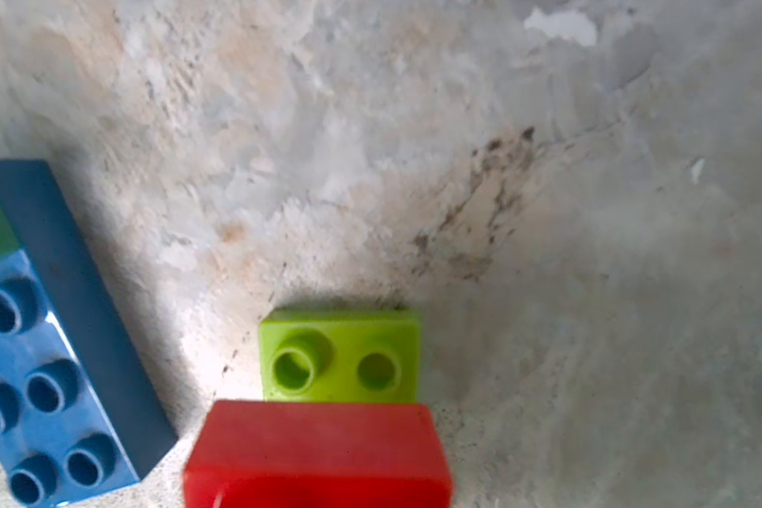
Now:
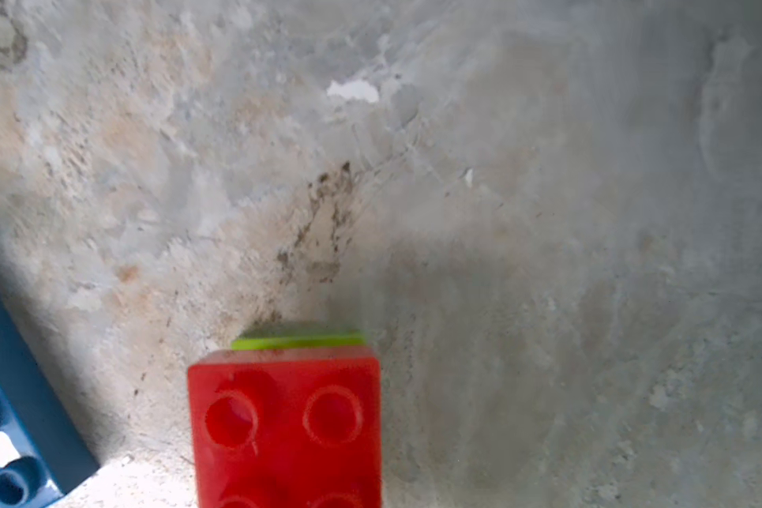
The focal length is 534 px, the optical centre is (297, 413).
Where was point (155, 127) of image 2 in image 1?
[285, 49]
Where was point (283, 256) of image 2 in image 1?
[422, 239]
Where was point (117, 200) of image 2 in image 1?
[227, 140]
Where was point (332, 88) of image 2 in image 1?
[533, 18]
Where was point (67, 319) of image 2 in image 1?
[156, 276]
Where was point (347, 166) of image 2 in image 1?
[529, 132]
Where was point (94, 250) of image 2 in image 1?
[194, 199]
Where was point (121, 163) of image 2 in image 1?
[238, 94]
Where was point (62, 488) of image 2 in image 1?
[137, 470]
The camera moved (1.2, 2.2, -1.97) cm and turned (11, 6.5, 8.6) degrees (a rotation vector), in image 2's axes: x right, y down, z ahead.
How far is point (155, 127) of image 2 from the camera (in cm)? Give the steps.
Match in image 1: (285, 49)
Lens distortion: small, but non-square pixels can throw off triangulation
Depth ≈ 12.2 cm
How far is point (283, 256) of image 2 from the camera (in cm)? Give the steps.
Match in image 1: (422, 239)
Lens distortion: small, but non-square pixels can throw off triangulation
Depth ≈ 12.8 cm
